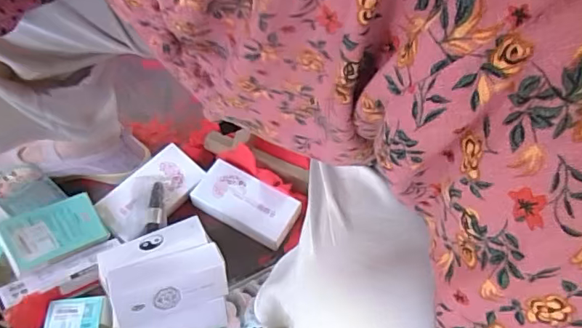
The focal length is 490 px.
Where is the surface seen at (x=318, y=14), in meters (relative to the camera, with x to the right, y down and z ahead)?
(0.011, -0.059, 0.192)

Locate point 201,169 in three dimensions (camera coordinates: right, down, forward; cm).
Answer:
(-13.4, 0.9, 76.1)

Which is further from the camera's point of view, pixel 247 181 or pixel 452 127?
pixel 247 181

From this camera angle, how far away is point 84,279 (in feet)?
2.153

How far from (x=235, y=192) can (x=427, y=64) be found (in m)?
0.621

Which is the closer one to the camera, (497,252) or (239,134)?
(497,252)

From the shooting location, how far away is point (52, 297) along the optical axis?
63.7 cm

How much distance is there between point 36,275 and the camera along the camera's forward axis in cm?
63.6

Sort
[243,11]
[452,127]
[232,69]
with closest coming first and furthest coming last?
[452,127] < [243,11] < [232,69]

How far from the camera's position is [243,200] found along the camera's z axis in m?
0.736

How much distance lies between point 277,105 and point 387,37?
0.336 feet

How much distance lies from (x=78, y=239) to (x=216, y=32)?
20.06 inches

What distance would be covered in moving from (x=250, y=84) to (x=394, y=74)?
0.373 ft

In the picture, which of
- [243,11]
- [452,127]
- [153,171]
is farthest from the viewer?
[153,171]

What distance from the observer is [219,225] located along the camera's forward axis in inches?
29.40

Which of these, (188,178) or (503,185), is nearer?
(503,185)

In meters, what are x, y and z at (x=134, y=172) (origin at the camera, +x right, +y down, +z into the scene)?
(-0.230, 0.013, 0.752)

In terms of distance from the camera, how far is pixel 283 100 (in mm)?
258

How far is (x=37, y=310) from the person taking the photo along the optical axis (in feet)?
2.038

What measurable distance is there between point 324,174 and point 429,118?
0.588 ft

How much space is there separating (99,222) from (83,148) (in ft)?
0.391

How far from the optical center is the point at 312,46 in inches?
8.23

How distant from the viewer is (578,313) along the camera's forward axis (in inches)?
5.79
